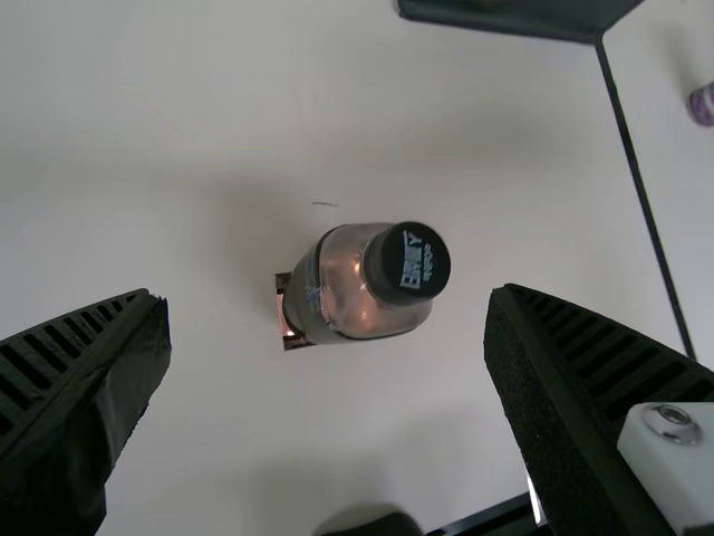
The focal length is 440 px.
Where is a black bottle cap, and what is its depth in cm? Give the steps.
Location: (407, 262)
Edge pixels: (364, 263), (450, 263)
Size in the image = 450 − 364 = 86 px
Actual size ≈ 4.1 cm
Distance = focal length × actual size / size in the image = 440 × 4.1 / 86 = 21.0 cm
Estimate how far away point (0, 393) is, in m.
0.074
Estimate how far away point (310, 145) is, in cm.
38.0
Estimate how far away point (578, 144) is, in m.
0.504
